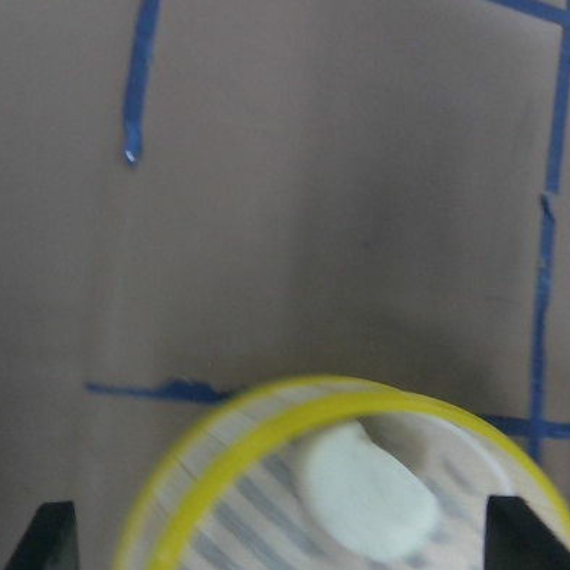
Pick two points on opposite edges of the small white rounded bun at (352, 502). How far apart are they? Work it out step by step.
Physical size ≈ 3.9 cm
Endpoints: (326, 531), (394, 458)
Apparent size = √((394 − 326)² + (531 − 458)²) = 100 px
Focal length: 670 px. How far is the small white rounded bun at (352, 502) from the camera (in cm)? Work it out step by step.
Depth = focal length × physical size ÷ apparent size = 670 × 3.9 ÷ 100 = 26.1 cm
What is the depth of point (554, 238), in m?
0.386
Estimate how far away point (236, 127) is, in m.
0.331
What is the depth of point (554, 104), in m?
0.387
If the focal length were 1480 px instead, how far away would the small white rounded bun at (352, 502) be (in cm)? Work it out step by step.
Depth = focal length × physical size ÷ apparent size = 1480 × 3.9 ÷ 100 = 57.7 cm
